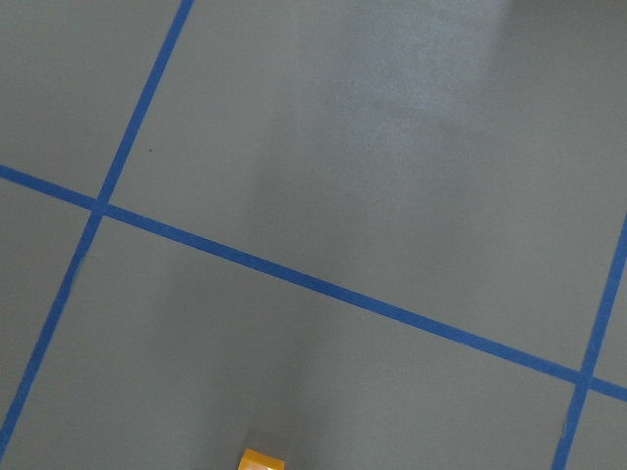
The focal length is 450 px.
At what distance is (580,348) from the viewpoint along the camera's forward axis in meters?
0.351

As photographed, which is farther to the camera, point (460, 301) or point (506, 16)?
point (506, 16)

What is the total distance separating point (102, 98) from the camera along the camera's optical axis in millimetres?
373

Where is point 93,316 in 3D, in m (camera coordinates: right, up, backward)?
(-0.174, -0.066, -0.356)

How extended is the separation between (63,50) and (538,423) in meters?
0.486

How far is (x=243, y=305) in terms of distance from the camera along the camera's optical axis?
0.356 m

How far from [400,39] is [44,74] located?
0.297m

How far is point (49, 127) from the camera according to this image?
14.61 inches

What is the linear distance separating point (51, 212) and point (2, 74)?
12.6 centimetres

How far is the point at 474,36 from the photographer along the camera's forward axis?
37.7 centimetres

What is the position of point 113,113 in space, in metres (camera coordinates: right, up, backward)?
(-0.166, 0.099, -0.372)

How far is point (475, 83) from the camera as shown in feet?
1.224

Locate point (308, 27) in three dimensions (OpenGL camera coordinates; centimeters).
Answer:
(-0.6, 17.2, -37.9)

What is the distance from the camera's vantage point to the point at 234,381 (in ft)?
1.151

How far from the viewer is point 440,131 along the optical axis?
1.211 ft

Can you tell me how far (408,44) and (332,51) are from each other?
0.063 m

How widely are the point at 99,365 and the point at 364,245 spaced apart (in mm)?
228

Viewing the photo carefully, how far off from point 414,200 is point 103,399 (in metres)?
0.289

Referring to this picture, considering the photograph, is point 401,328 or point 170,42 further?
point 170,42

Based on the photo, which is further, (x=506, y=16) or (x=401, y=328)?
(x=506, y=16)

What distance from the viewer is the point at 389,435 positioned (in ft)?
1.136
